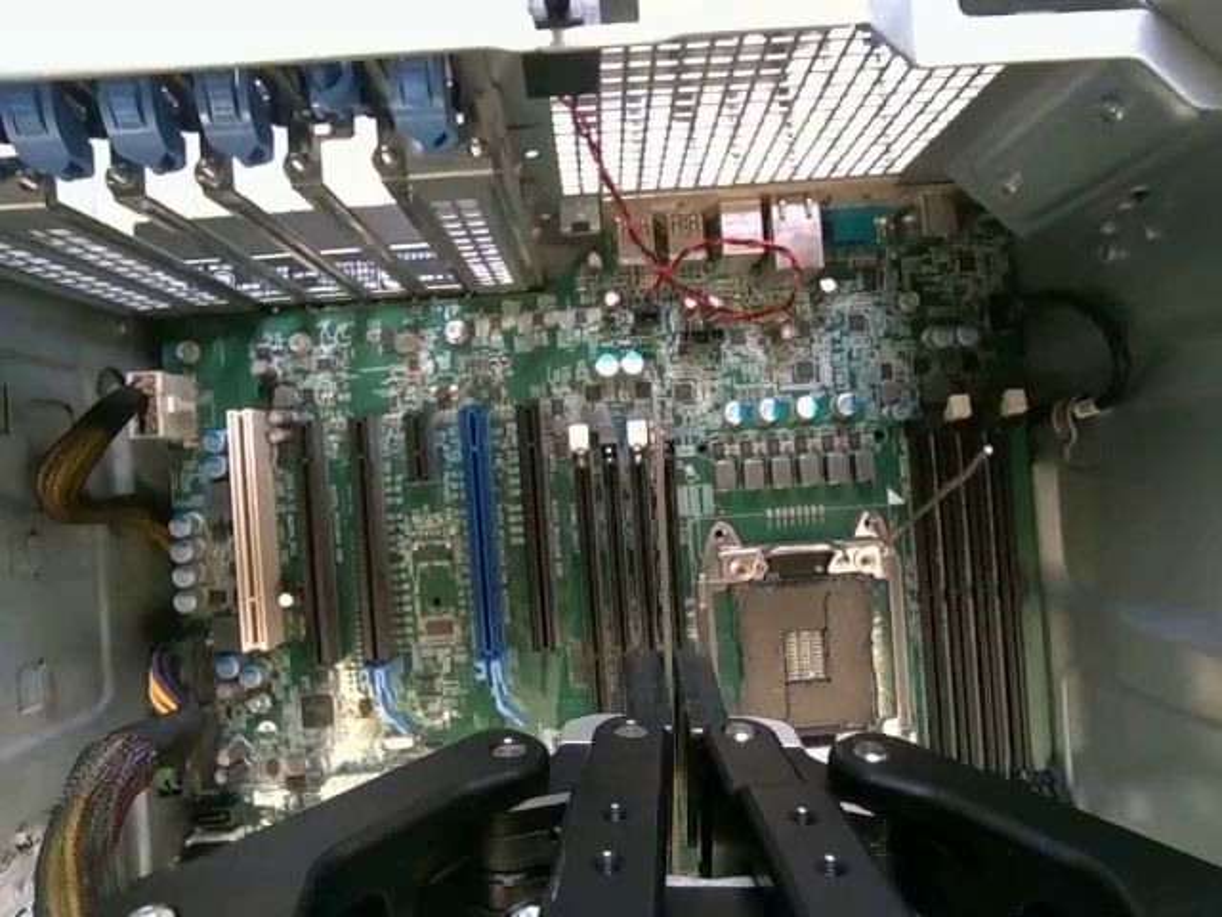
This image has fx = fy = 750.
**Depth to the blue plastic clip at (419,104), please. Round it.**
0.16 metres

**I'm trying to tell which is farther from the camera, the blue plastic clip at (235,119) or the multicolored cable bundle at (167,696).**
The multicolored cable bundle

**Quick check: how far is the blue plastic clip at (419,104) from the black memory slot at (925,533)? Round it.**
0.22 metres

